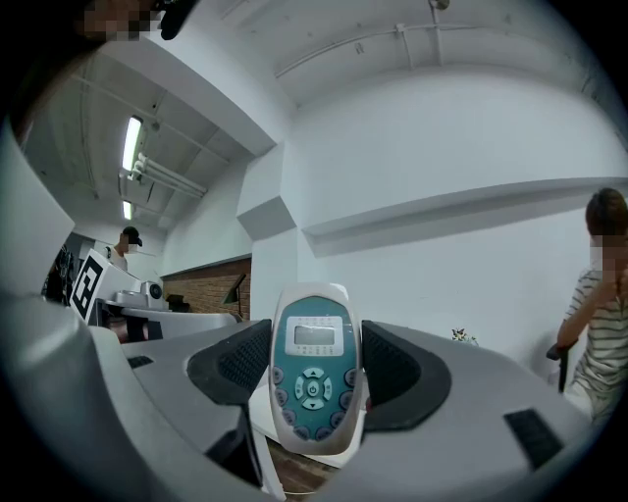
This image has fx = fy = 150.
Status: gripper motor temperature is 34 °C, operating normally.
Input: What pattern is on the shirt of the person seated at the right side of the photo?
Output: Horizontal stripes
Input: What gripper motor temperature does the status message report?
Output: 34 °C
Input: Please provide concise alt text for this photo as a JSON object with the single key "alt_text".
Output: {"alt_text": "Fisheye view of a gripper holding a teal and white handheld controller in a white-walled room with people in the background."}
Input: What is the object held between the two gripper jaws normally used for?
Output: Operating an appliance remotely
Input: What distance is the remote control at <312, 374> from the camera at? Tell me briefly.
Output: Maybe 6.9 cm.
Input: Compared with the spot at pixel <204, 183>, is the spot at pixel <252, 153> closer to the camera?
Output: Yes.
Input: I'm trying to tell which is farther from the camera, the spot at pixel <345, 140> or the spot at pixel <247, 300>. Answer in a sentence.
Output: I think the spot at pixel <247, 300>.
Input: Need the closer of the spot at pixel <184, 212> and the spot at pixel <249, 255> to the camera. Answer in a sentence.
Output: The spot at pixel <249, 255> is closest.
